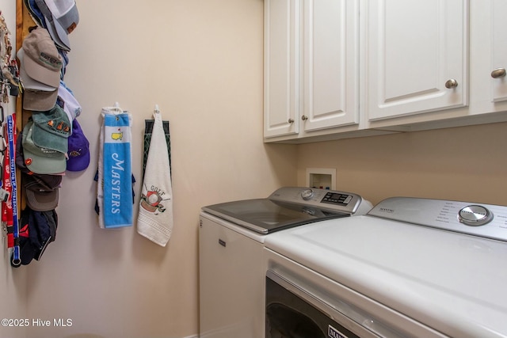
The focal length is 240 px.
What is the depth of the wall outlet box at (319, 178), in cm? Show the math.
Edge pixels: (306, 178), (336, 178)
Physical span ~ 21.7 cm
Span in the image = 336 - 306 = 30 px
Depth = focal length * physical span / span in the image = 240 * 21.7 / 30 = 173.6 cm
